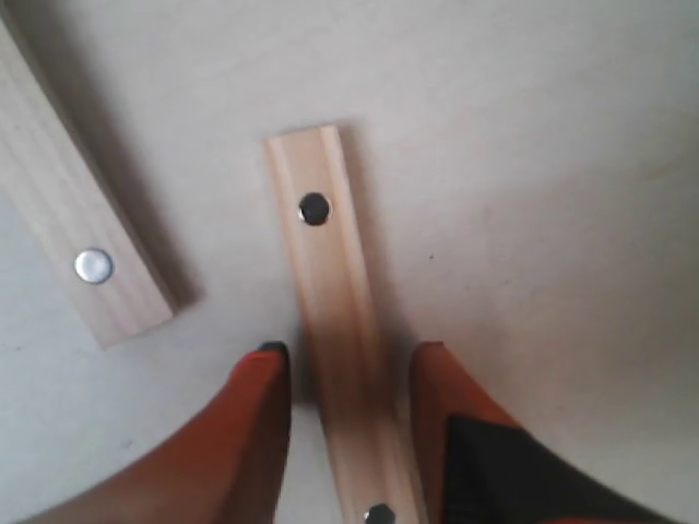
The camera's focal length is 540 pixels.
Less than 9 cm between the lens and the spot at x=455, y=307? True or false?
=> false
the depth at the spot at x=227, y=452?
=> about 7 cm
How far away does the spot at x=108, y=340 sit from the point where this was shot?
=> about 12 cm
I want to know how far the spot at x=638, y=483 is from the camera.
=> about 14 cm
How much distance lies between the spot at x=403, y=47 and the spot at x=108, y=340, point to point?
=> about 9 cm
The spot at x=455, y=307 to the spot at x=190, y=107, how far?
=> about 8 cm
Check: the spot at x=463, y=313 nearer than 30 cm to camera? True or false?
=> true
